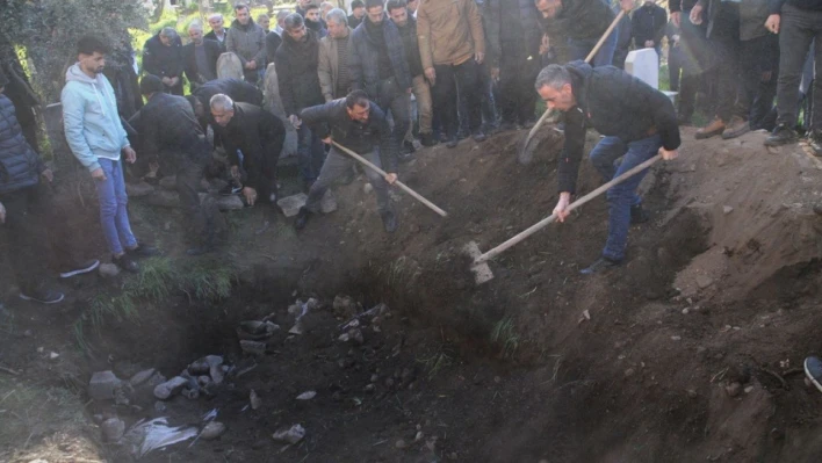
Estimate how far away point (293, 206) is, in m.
8.281
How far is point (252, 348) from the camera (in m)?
6.910
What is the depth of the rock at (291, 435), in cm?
556.6
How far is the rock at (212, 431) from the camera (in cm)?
566.4
